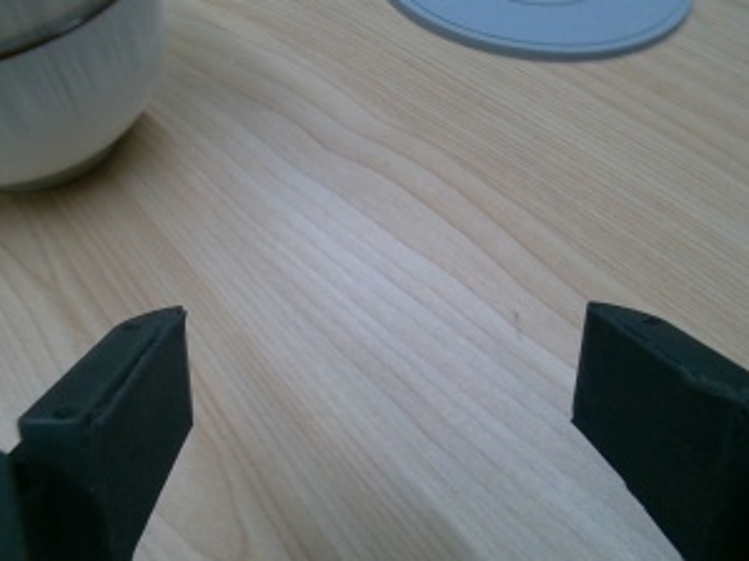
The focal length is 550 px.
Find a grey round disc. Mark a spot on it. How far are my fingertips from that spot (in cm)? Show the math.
Where the fingertips would meet: at (382, 329), depth ≈ 11.2 cm
Grey round disc: at (549, 28), depth ≈ 24.8 cm
Forward = object depth - fingertip depth = 24.8 - 11.2 = 13.6 cm
Right of the fingertips ≈ 8.7 cm
Down from the fingertips ≈ -13.0 cm
Straight-line distance = sqrt(forward^2 + right^2 + down^2) = sqrt(13.6^2 + 8.7^2 + (-13.0)^2) = 20.7 cm
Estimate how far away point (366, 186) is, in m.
0.197
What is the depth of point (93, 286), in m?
0.171
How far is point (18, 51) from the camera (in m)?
0.133
